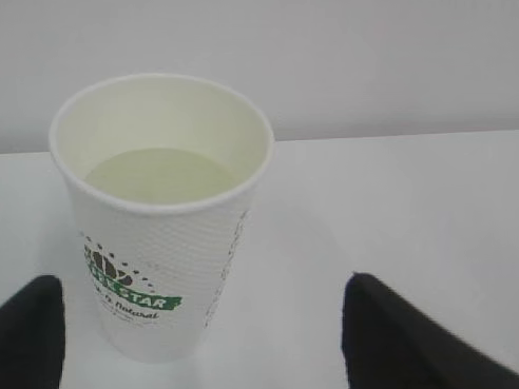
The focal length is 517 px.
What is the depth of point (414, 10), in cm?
35.5
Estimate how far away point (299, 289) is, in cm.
28.5
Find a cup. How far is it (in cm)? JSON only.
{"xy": [162, 210], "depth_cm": 16.5}
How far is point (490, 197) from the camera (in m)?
0.356
